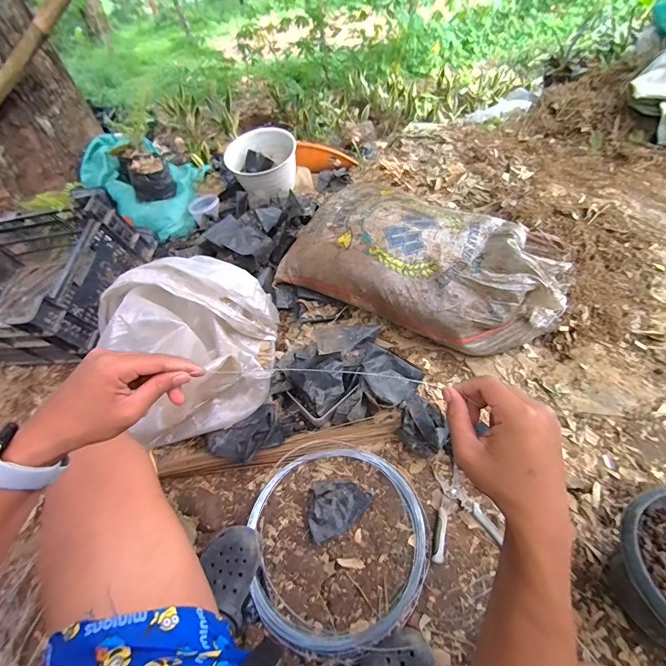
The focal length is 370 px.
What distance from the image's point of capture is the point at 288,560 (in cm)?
72.6

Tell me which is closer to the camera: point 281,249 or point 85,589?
point 85,589

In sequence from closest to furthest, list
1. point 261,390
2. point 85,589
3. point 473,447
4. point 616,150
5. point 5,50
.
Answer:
point 473,447, point 85,589, point 261,390, point 5,50, point 616,150

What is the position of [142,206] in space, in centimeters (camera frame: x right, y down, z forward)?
(-75.0, -49.9, 144.7)

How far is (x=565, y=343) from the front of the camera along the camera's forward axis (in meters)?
1.008

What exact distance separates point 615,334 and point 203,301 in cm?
110.5

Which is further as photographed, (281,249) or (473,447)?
(281,249)

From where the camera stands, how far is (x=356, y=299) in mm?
976

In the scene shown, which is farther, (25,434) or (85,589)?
(85,589)

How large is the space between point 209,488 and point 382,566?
0.396m

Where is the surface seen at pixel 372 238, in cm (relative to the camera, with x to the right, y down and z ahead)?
(10.5, -25.0, 97.0)

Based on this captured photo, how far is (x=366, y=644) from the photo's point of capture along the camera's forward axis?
2.062 feet

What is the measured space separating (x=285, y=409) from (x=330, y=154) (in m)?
1.431

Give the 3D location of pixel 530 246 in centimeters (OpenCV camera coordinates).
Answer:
(54.4, -23.9, 101.2)

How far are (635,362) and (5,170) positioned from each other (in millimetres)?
2153

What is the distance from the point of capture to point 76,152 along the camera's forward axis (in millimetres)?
1484

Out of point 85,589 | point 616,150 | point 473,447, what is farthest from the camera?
point 616,150

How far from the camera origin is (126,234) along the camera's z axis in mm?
1060

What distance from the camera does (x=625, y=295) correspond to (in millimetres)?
1082

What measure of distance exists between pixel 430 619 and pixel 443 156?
139.7cm

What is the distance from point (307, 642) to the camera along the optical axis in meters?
0.636

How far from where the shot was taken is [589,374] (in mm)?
954

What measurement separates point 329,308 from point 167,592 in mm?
747
